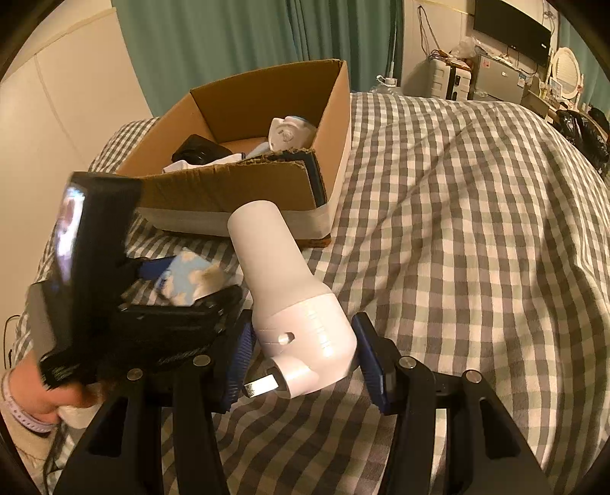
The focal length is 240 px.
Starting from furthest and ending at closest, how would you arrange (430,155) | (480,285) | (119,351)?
(430,155), (480,285), (119,351)

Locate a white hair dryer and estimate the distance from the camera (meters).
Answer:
(290,301), 0.094 meters

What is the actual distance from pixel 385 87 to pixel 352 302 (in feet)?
4.884

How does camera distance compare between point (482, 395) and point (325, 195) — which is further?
point (325, 195)

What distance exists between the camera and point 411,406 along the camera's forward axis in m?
0.052

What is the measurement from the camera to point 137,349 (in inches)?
3.77

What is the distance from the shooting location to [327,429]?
10.3 cm

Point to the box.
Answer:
(267, 126)

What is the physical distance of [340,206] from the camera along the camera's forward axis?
224 millimetres

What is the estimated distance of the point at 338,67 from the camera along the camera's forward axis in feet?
0.638

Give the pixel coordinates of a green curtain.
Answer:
(248,46)

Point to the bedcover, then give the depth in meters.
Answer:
(458, 229), 0.142 meters

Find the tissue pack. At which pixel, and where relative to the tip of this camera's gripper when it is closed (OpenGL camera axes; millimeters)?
[191,278], offset (-101, 16, -62)

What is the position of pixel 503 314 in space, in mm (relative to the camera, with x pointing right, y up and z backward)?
(126, -37, -106)

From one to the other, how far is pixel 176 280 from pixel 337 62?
278 millimetres

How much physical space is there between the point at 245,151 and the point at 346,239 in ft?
0.647

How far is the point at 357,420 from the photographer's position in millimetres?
101

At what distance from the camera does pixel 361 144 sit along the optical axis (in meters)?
0.261

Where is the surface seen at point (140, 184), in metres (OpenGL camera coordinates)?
(-0.078, 0.034, -0.089)

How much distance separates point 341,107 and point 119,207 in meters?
0.179

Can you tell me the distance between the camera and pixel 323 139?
0.130 m

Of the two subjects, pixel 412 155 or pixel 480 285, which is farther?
pixel 412 155
